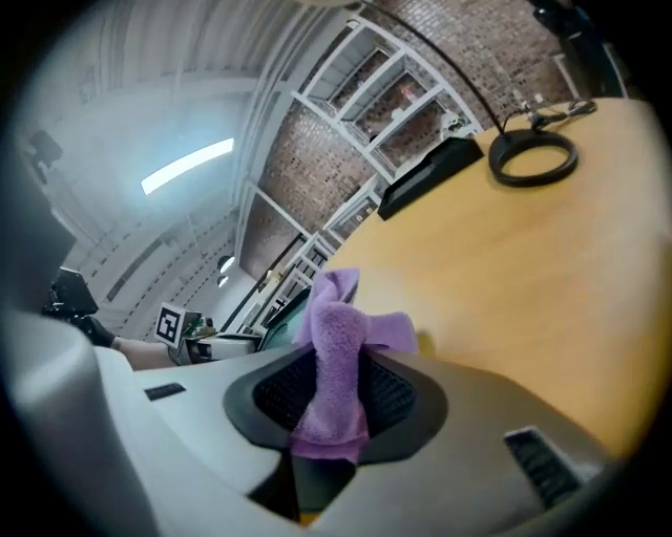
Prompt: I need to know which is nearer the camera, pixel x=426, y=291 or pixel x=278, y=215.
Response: pixel x=426, y=291

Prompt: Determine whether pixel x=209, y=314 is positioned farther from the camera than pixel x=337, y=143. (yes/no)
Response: yes

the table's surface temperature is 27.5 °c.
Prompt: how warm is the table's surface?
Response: the table's surface is at 27.5 °c.

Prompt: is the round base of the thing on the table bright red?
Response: no, the round ring-shaped base on the table is black.

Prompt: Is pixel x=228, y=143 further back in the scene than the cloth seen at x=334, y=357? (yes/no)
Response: yes

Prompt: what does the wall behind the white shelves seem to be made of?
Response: it looks like it's made of brick.

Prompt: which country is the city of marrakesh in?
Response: morocco

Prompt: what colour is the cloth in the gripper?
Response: light purple

